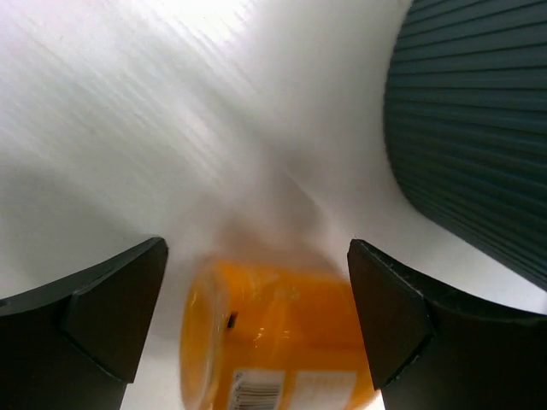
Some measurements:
The distance between the lens and the orange bottle at (273, 333) is 4.5 in.
Pixel (366, 91) and the orange bottle at (273, 333) are 4.5 in apart.
The Euclidean distance from pixel (238, 214) to pixel (202, 153) measures 1.3 in.
